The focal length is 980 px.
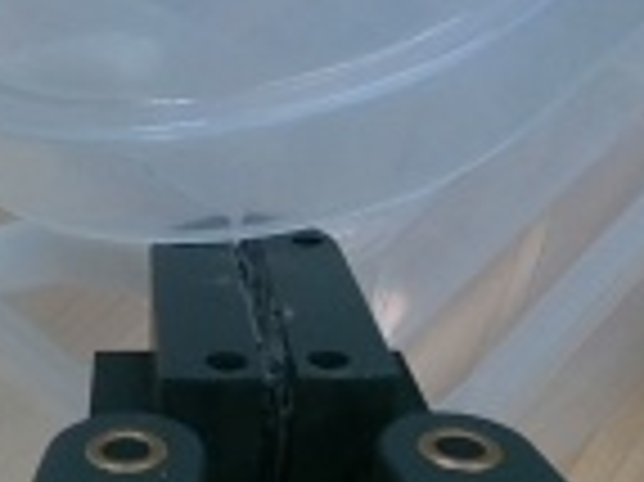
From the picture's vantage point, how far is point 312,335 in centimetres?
9.2

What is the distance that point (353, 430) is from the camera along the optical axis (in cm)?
8.6

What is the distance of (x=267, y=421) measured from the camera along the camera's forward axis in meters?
0.086

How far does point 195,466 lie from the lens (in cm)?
7.4

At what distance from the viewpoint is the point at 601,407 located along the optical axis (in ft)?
0.819
